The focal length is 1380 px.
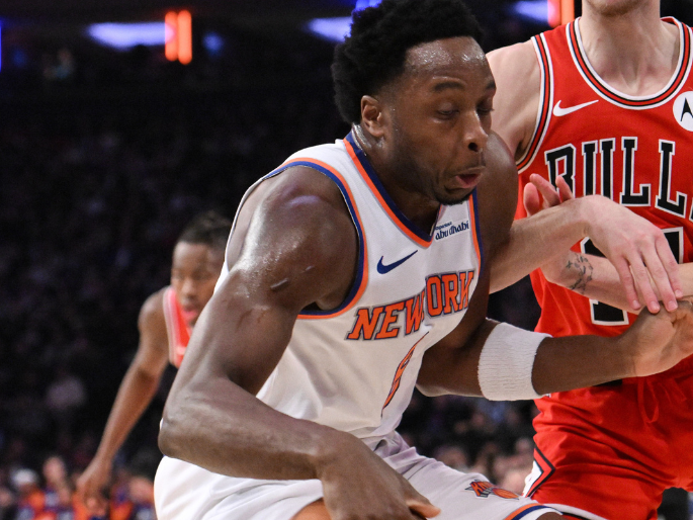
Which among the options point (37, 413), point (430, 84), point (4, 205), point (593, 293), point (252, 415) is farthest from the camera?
point (4, 205)

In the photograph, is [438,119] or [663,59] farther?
[663,59]

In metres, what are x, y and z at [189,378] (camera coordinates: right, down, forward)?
(-0.29, 0.22, 2.56)

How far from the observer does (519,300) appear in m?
18.0

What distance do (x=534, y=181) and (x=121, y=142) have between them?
2120 centimetres

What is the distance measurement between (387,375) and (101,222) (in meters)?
20.1

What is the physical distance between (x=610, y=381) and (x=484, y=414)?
37.4 ft

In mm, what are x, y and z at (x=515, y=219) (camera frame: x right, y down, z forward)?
(466, -113, 3809)

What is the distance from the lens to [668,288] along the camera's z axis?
10.7ft

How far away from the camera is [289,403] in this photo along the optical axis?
3084mm

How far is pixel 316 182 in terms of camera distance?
9.66 feet

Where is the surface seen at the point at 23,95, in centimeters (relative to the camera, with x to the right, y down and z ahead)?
(-584, -298, 2528)

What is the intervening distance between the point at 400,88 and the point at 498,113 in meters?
0.96

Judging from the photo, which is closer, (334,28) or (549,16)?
(549,16)

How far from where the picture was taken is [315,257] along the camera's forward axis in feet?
9.05

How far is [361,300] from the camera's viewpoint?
2946 millimetres

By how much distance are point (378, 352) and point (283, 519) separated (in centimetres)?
43

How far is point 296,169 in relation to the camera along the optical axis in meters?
2.98

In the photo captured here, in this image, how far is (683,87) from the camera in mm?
3821

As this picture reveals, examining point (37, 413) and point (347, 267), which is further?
point (37, 413)

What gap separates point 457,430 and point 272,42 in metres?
11.9

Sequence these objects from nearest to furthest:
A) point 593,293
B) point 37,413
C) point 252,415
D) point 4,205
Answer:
1. point 252,415
2. point 593,293
3. point 37,413
4. point 4,205

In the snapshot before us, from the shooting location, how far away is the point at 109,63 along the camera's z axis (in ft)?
83.1
